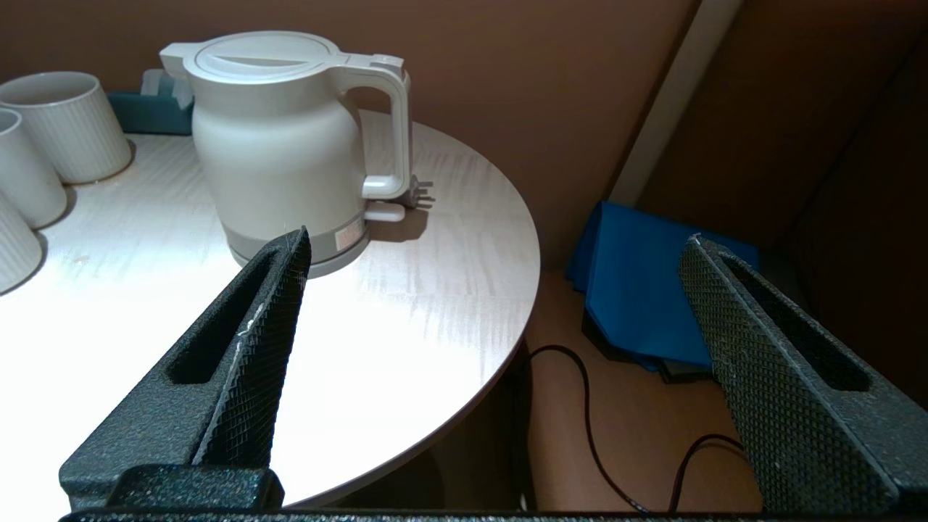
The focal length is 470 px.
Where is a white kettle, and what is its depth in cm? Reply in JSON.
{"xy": [282, 141], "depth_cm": 32.9}
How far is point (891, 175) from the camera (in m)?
0.567
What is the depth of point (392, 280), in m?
0.388
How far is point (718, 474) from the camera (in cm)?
60.5
